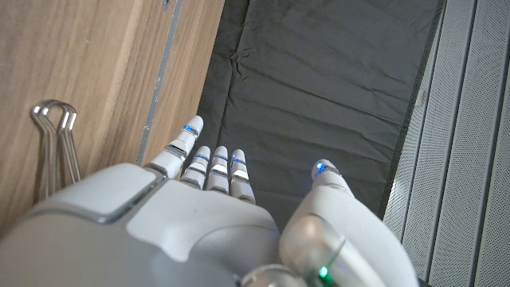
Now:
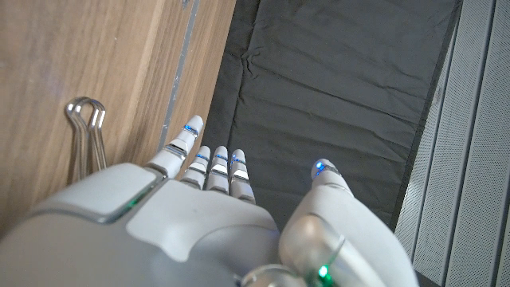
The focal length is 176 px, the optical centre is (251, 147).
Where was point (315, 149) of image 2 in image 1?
[304, 150]
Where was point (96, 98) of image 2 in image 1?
[66, 101]
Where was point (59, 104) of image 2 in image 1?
[24, 106]
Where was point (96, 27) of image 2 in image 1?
[65, 30]
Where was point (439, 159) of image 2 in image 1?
[423, 159]
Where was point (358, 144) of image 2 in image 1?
[346, 145]
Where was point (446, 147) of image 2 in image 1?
[429, 147]
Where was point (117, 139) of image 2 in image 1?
[92, 141]
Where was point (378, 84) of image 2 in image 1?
[364, 87]
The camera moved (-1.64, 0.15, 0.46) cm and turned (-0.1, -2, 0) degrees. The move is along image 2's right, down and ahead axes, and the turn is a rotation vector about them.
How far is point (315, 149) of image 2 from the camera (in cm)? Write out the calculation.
Match in image 1: (304, 150)
Lens distortion: small
Corrected for the turn = (304, 150) rotated by (0.1, 2, 0) degrees = (311, 150)
Disparity in x = 311 - 315 = -4 px, too small to triangulate
Depth by eye ≈ 67.0 cm
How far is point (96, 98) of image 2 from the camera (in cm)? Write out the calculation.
Match in image 1: (66, 101)
Lens distortion: small
Corrected for the turn = (66, 101) rotated by (0.1, 2, 0) degrees = (78, 102)
Disparity in x = 78 - 96 = -18 px
Pixels from centre = 78 - 251 = -173 px
Depth = (focal length * move right - pixels from centre * move ahead) / disparity = (176 * (-1.64) - (-173) * 0.46) / (-18) = (-288.64 - (-79.58)) / (-18) = -209.06 / (-18) = 11.6 cm
